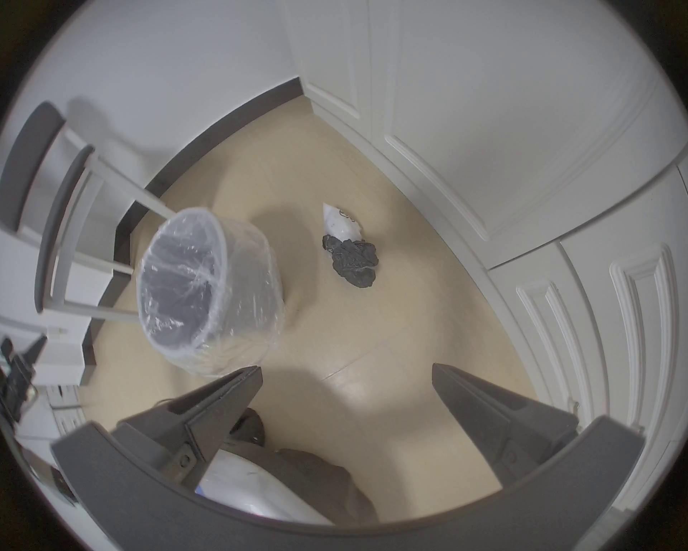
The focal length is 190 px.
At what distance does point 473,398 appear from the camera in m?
0.055

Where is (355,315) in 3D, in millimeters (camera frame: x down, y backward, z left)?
(87, -414, -26)

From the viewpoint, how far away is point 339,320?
0.415m

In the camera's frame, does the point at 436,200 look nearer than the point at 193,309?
No

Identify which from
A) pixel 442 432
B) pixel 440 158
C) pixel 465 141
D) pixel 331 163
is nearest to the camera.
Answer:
pixel 465 141

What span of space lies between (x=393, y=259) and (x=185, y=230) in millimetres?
431

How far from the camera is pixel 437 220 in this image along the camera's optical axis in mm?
392

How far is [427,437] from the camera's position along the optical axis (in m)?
0.334

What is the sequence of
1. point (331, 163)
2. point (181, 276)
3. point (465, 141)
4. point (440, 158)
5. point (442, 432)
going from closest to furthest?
1. point (465, 141)
2. point (440, 158)
3. point (181, 276)
4. point (442, 432)
5. point (331, 163)

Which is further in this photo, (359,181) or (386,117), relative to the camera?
(359,181)

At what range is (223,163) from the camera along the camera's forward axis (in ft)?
1.905

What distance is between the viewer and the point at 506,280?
277 mm

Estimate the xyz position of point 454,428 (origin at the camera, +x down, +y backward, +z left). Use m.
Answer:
(0.371, -0.330, -0.272)

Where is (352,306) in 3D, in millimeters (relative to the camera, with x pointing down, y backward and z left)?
(68, -419, -20)

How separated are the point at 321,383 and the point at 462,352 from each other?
0.337 meters

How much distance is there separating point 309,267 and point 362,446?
45.6 cm

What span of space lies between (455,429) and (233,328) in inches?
20.98

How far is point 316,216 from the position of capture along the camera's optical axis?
0.475 m

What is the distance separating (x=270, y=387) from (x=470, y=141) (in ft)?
2.020

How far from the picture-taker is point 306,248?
0.459m

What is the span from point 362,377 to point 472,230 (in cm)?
37.4

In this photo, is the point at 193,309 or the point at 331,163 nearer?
the point at 193,309

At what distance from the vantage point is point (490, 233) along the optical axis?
0.259 metres
